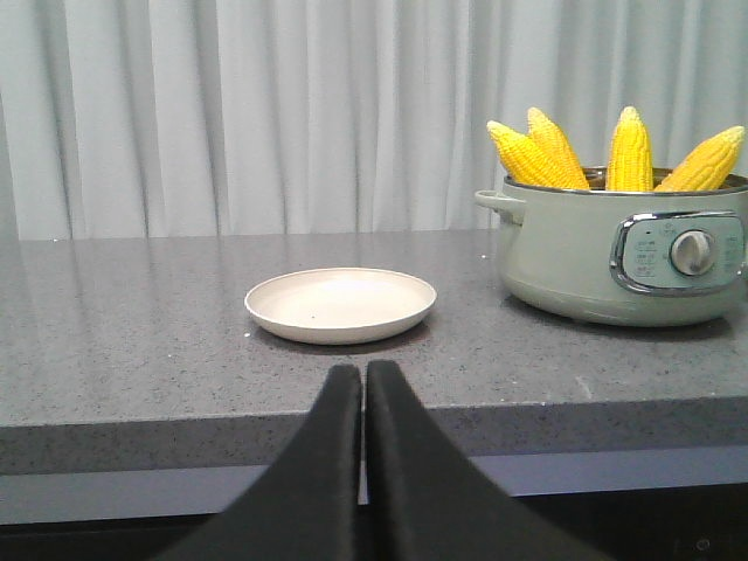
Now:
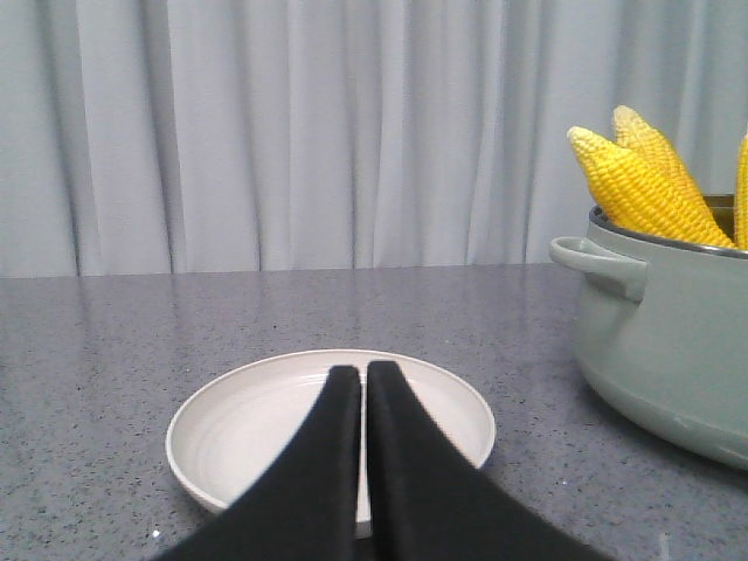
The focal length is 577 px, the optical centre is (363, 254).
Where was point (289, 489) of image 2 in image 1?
on the gripper
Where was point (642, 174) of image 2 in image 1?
[528, 150]
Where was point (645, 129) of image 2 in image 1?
[546, 122]
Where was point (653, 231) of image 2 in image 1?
[534, 184]
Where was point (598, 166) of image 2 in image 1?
[503, 145]
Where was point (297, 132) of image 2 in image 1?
[314, 127]
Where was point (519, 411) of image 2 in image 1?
[458, 301]
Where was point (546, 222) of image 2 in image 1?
hidden
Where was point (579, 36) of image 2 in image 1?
[527, 54]
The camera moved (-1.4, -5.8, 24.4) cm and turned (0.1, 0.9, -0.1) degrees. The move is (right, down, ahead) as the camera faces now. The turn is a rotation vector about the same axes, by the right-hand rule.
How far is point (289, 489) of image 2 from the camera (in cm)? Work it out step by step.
Same point in image 1: it moves with the camera, so can't triangulate
Depth by eye ≈ 7.4 cm
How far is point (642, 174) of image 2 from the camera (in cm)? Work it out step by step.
Same point in image 1: (528, 150)
Lens distortion: small
Corrected for the turn = (528, 150) rotated by (-0.1, -0.9, 0.1) degrees = (518, 152)
Shift in x = 518 - 642 = -124 px
Pixels from centre = 518 - 363 = 155 px
Depth = (focal length * move right - pixels from centre * move ahead) / shift = (577 * (-1.4) - 155 * 24.4) / (-124) = (-807.8 - 3782) / (-124) = -4589.8 / (-124) = 37.0 cm
